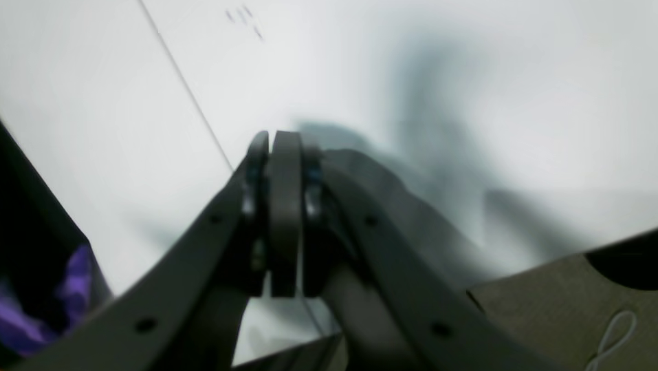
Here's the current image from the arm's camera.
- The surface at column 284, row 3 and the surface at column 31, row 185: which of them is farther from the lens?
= surface at column 31, row 185
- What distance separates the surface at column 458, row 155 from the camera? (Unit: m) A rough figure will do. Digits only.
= 0.13
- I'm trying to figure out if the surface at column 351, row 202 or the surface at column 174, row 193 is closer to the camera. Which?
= surface at column 351, row 202
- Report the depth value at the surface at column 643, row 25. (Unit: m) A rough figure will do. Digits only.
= 0.11
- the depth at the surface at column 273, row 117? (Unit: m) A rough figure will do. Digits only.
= 0.14
